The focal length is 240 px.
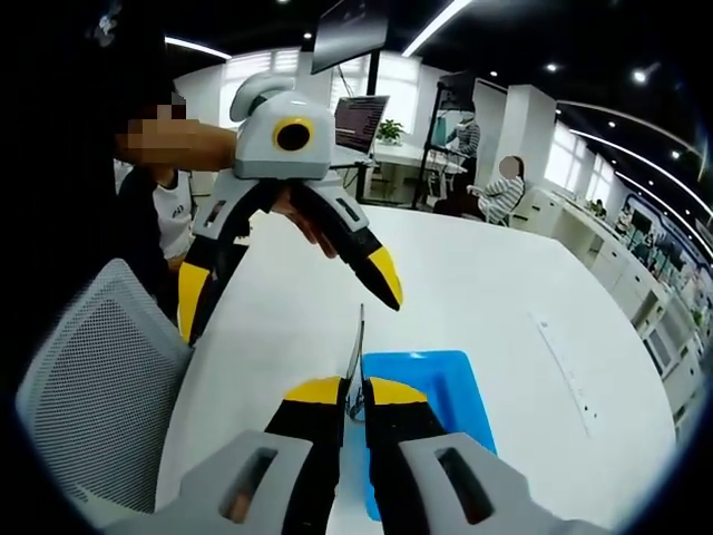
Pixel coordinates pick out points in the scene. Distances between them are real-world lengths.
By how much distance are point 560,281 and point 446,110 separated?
160.8 centimetres

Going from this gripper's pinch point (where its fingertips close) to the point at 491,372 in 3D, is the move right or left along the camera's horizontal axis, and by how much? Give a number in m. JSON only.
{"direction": "right", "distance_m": 0.186}

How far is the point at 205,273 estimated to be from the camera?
0.419 ft

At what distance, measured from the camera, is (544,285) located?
47.2cm

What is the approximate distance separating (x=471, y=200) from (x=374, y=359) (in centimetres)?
219.2

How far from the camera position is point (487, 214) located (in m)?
1.735

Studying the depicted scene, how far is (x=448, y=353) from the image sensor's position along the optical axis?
23.9 centimetres

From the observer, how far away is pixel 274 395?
0.740 ft

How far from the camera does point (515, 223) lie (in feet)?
10.907

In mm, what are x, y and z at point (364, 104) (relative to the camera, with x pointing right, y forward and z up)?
(24, 694, 608)

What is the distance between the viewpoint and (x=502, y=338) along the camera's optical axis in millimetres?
328

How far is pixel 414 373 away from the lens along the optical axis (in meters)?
0.252

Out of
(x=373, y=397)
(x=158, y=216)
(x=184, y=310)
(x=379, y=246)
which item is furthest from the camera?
(x=158, y=216)

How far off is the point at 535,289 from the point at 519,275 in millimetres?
56

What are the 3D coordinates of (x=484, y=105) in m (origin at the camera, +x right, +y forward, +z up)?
(2.302, 3.038, 3.059)

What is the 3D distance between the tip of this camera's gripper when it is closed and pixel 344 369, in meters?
0.153

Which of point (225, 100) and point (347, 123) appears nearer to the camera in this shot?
point (347, 123)

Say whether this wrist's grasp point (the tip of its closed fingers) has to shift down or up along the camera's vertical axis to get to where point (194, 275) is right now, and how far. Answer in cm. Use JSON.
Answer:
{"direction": "up", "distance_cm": 6.0}

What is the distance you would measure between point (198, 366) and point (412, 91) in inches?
178.84

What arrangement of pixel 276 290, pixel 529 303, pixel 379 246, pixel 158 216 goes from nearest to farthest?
pixel 379 246
pixel 276 290
pixel 529 303
pixel 158 216

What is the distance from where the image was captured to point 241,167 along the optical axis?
144 mm

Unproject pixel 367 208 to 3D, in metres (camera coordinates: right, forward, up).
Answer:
(0.026, 0.684, 0.189)

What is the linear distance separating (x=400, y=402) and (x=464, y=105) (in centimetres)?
189.2

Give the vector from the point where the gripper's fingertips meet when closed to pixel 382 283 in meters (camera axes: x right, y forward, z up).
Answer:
(0.015, 0.055, 0.053)

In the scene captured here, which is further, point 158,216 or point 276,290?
point 158,216

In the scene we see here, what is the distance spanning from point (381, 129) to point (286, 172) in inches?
118.52

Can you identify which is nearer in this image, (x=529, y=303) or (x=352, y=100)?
(x=529, y=303)
